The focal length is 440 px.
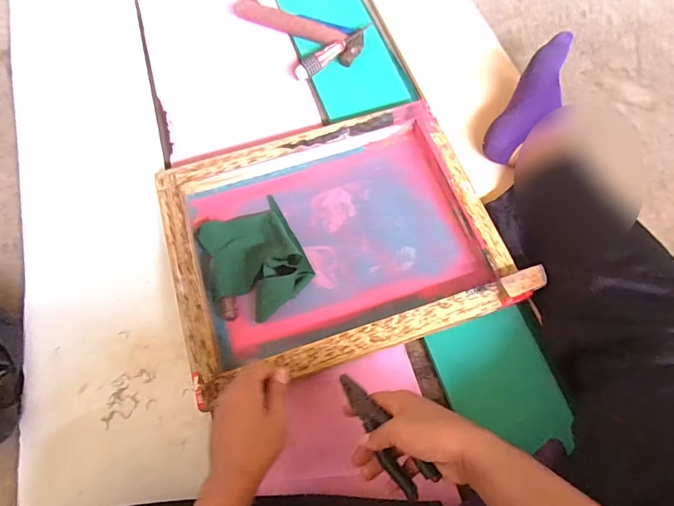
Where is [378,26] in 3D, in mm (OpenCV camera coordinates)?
(81, -447, 860)

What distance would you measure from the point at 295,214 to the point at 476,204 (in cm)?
28.2

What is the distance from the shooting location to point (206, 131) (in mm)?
761

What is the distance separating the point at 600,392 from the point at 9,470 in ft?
2.445

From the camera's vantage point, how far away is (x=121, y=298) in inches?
25.66

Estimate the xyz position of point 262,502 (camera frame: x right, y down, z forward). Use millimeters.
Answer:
(-89, 299, 523)

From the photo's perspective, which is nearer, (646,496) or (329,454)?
(646,496)

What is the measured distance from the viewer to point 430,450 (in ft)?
1.379

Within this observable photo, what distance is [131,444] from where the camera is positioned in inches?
22.47

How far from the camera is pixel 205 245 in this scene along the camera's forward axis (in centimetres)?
66.3

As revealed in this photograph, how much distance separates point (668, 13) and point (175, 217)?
3.397 feet

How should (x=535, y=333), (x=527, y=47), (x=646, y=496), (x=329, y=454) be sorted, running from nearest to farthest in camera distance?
(x=646, y=496) → (x=329, y=454) → (x=535, y=333) → (x=527, y=47)

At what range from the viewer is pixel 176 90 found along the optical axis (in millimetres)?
776

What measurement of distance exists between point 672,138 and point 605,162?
0.136 meters

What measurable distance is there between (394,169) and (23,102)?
65.1 cm

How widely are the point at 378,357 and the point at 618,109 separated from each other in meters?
0.654

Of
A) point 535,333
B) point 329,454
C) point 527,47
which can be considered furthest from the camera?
point 527,47

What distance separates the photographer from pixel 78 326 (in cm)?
62.9

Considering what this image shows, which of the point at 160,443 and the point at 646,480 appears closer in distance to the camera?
the point at 646,480

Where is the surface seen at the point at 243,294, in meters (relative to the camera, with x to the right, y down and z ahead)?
(-0.134, 0.059, 0.629)

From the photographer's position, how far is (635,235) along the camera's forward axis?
0.539 metres

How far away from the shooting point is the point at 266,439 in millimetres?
452

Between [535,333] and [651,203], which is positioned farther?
[651,203]
